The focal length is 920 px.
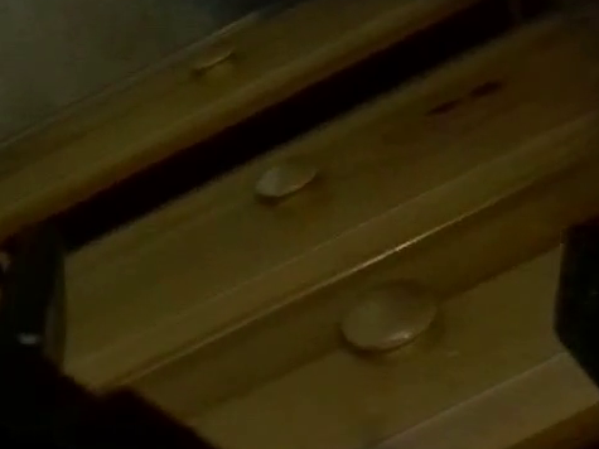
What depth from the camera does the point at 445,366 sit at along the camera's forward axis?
42.1 cm

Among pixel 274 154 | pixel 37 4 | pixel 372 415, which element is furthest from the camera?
pixel 37 4

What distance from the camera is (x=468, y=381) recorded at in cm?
40.9

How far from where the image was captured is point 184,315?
0.557 metres

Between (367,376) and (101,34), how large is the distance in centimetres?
67.3

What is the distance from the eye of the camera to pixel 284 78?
76.3 cm

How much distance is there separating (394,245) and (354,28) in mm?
306

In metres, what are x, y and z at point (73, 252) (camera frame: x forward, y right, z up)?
(0.695, -0.172, -0.023)

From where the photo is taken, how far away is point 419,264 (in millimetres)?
501

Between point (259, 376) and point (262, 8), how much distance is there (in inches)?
24.90

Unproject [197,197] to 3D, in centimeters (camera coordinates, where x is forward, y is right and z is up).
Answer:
(68.6, -7.6, 2.0)

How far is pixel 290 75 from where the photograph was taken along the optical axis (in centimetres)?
76.4

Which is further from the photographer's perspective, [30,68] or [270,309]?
[30,68]

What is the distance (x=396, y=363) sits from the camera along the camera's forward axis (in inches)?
17.06

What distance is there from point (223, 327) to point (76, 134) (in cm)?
37.8

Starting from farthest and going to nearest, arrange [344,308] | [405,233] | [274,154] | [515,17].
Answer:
[515,17], [274,154], [405,233], [344,308]

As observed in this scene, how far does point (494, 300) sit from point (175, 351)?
0.181 meters

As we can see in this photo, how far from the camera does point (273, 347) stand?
491 mm

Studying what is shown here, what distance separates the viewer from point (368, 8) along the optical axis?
80.9 centimetres

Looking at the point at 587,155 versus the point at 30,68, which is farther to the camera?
the point at 30,68

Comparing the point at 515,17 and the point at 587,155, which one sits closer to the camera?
the point at 587,155

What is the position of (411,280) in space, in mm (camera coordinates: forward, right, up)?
(491, 55, -28)

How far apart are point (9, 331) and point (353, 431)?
302mm
